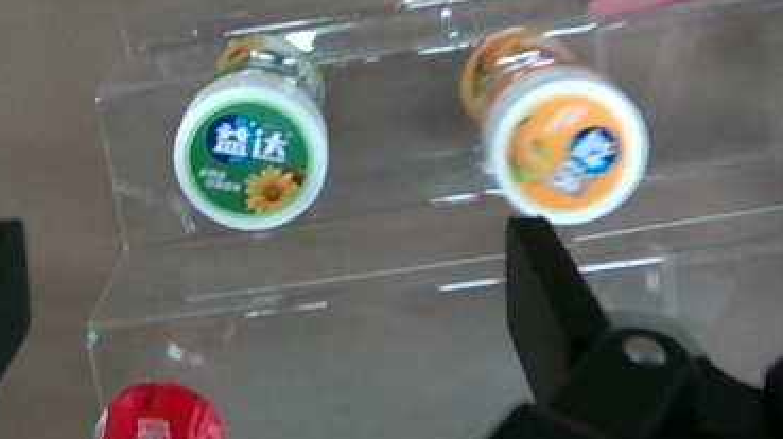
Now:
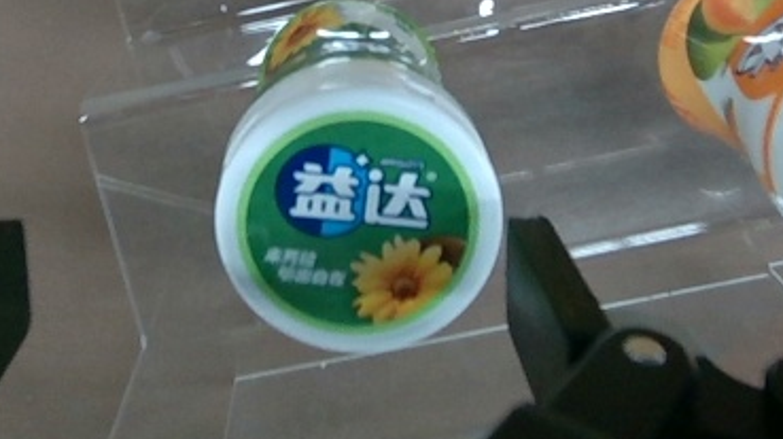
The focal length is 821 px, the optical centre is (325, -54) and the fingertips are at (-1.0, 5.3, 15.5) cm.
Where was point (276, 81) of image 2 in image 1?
[215, 80]
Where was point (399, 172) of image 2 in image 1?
[272, 131]
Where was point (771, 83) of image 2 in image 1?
[491, 100]
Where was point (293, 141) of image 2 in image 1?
[217, 111]
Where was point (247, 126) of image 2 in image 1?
[194, 103]
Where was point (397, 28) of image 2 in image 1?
[298, 56]
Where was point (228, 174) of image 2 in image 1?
[181, 128]
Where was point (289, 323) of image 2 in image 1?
[209, 210]
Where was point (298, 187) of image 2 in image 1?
[218, 136]
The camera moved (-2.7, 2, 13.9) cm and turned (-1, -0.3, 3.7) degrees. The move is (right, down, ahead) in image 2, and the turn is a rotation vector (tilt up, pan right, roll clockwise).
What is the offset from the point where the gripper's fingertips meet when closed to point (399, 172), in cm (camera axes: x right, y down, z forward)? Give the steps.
Match in image 1: (272, 131)
Lens distortion: small
With the camera's turn undone = (272, 131) rotated by (1, 0.3, -3.7) degrees = (288, 119)
Disparity in x = 288 - 399 = -111 px
Pixels from centre = 288 - 325 = -37 px
Depth = (focal length · move right - pixels from centre · move ahead) / disparity = (821 · (-2.7) - (-37) · 13.9) / (-111) = (-2216.7 - (-514.3)) / (-111) = -1702.4 / (-111) = 15.3 cm
Right of the camera = (x - centre x) · depth / focal length = (399 - 325) · 15.3 / 821 = 1.4 cm
Down from the camera = (y - centre y) · depth / focal length = (172 - (-54)) · 15.3 / 821 = 4.2 cm
From the fingertips = (right, down, depth) - fingertips = (1.4, 4.2, 15.3) - (-1.0, 5.3, 15.5) = (2.4, -1.1, -0.2) cm
Would the fingertips close on that exact spot? maybe
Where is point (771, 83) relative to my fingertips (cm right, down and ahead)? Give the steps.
Match in image 1: (491, 100)
Lens distortion: small
With the camera's turn undone = (491, 100) rotated by (1, 0.3, -3.7) degrees = (504, 74)
Disparity in x = 504 - 771 = -267 px
Pixels from centre = 504 - 325 = 179 px
Depth = (focal length · move right - pixels from centre · move ahead) / disparity = (821 · (-2.7) - 179 · 13.9) / (-267) = (-2216.7 - 2488.1) / (-267) = -4704.8 / (-267) = 17.6 cm
Right of the camera ≈ 9.7 cm
Down from the camera ≈ 3.0 cm
From the fingertips = (right, down, depth) - fingertips = (9.7, 3.0, 17.6) - (-1.0, 5.3, 15.5) = (10.7, -2.3, 2.1) cm
Would the fingertips close on that exact spot? no
